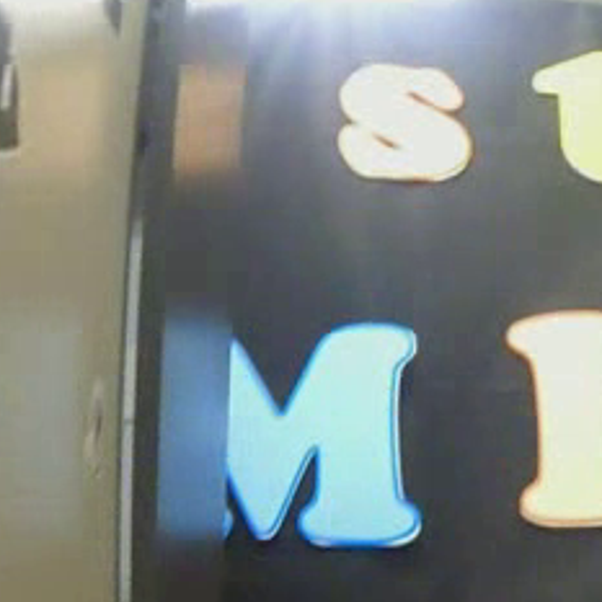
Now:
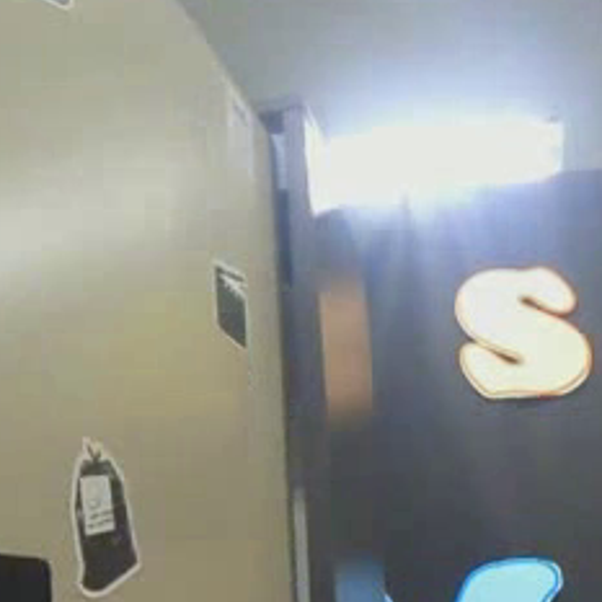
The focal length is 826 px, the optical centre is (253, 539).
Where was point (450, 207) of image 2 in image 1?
[352, 7]
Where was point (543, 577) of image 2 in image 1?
[398, 344]
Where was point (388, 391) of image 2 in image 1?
[258, 158]
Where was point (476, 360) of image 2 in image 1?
[354, 140]
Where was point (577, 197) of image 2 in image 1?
[481, 15]
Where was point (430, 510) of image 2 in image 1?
[289, 270]
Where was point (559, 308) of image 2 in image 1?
[445, 105]
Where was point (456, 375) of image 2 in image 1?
[331, 152]
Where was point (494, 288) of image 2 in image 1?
[382, 79]
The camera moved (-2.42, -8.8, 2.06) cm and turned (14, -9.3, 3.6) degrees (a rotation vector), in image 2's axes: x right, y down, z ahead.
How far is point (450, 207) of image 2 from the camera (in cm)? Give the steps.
Same point in image 1: (352, 7)
Lens distortion: too large to triangulate
Depth ≈ 113.4 cm
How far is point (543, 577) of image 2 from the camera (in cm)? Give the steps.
Same point in image 1: (398, 344)
Lens distortion: too large to triangulate
Depth ≈ 92.5 cm
